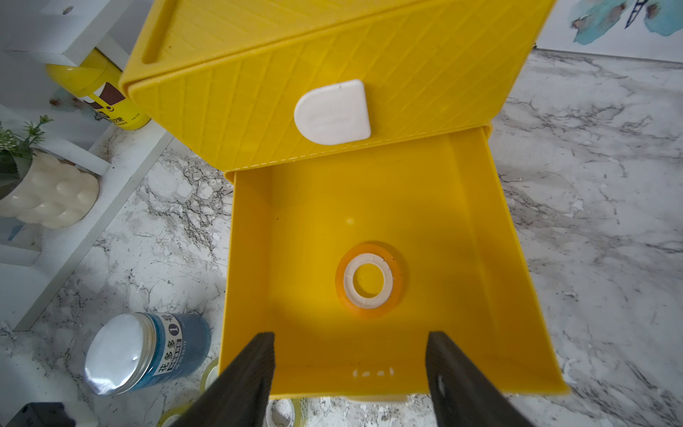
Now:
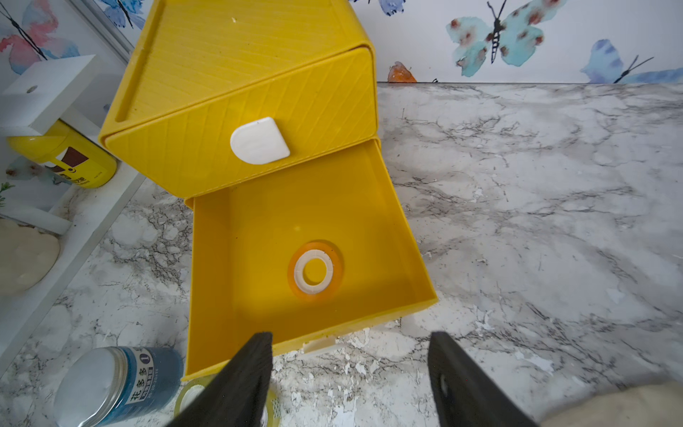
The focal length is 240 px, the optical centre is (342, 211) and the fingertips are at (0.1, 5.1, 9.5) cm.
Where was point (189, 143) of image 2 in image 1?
[238, 105]
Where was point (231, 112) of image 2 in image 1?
[303, 66]
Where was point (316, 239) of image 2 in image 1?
[376, 241]
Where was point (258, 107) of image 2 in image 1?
[343, 62]
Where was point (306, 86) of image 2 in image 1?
[427, 34]
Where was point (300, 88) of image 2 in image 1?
[416, 36]
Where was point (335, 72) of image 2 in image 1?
[483, 14]
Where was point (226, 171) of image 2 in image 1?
[280, 145]
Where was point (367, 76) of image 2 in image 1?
[530, 28]
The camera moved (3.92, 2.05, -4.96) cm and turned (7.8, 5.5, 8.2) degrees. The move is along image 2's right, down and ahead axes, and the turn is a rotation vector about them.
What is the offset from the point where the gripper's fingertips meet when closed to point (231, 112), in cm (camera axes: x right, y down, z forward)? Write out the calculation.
In image 1: (303, 66)
Lens distortion: small
With the camera's turn undone = (303, 66) rotated by (-7.8, -5.5, -8.2) degrees = (265, 113)
Shift in x = 265 - 231 = 34 px
Pixels from centre = 265 - 342 = -77 px
Depth = (focal length · move right - pixels from centre · move ahead) / shift = (240 · 3.92 - (-77) · (-4.96)) / 34 = (940.8 - 381.92) / 34 = 558.88 / 34 = 16.4 cm
Right of the camera ≈ -7.6 cm
Down from the camera ≈ -6.3 cm
From the fingertips = (right, down, depth) - fingertips = (-7.6, -6.3, 16.4) - (0.1, 5.1, 9.5) = (-7.7, -11.4, 6.9) cm
If I closed now, would that point be between the fingertips? no
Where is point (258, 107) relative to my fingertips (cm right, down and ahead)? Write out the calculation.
In image 1: (343, 62)
Lens distortion: small
With the camera's turn undone = (343, 62) rotated by (-7.8, -5.5, -8.2) degrees = (303, 106)
Shift in x = 303 - 258 = 45 px
Pixels from centre = 303 - 342 = -39 px
Depth = (focal length · move right - pixels from centre · move ahead) / shift = (240 · 3.92 - (-39) · (-4.96)) / 45 = (940.8 - 193.44) / 45 = 747.36 / 45 = 16.6 cm
Right of the camera ≈ -5.9 cm
Down from the camera ≈ -6.7 cm
From the fingertips = (right, down, depth) - fingertips = (-5.9, -6.7, 16.6) - (0.1, 5.1, 9.5) = (-6.0, -11.8, 7.1) cm
If I closed now, would that point be between the fingertips? no
